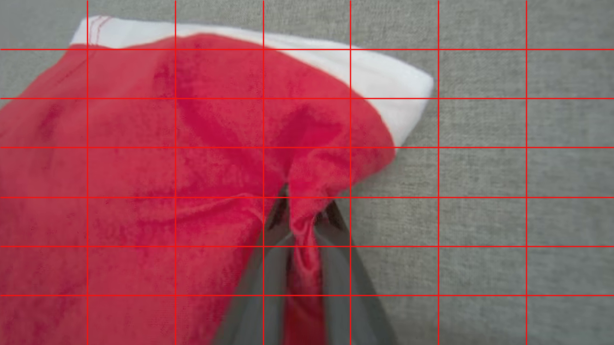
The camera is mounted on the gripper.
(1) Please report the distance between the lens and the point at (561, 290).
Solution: 7.8 cm
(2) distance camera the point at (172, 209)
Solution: 10.5 cm
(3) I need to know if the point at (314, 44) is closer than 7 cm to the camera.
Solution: no
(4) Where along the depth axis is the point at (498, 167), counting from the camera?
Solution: 8.9 cm
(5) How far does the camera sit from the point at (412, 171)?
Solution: 9.5 cm
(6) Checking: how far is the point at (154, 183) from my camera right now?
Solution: 10.6 cm
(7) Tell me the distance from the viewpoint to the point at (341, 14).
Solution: 11.9 cm
